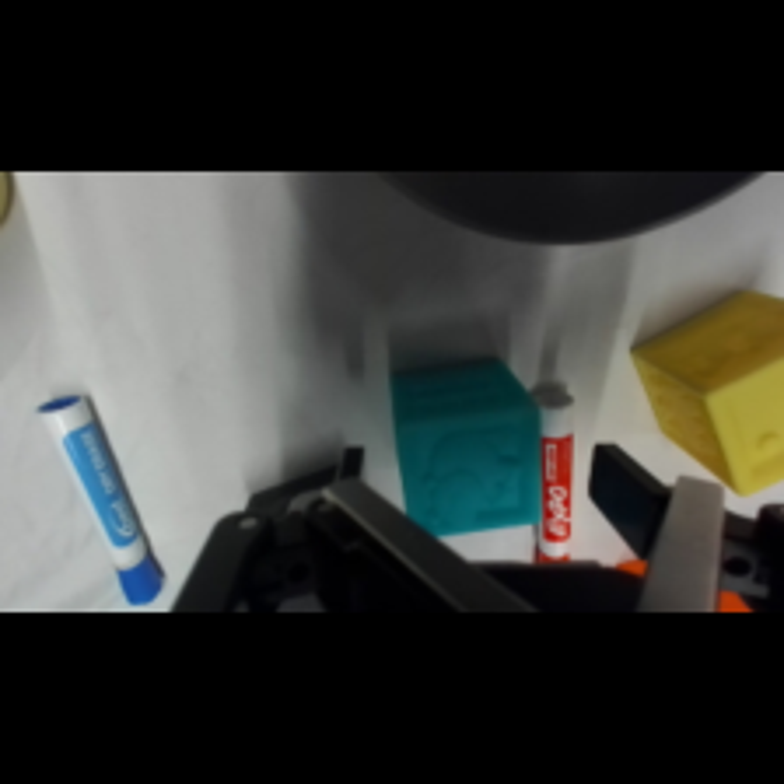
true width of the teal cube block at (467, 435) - 2.1 inches
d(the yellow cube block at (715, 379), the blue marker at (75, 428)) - 10.9 inches
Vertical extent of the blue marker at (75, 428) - 0.6 inches
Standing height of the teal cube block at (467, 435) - 2.0 inches
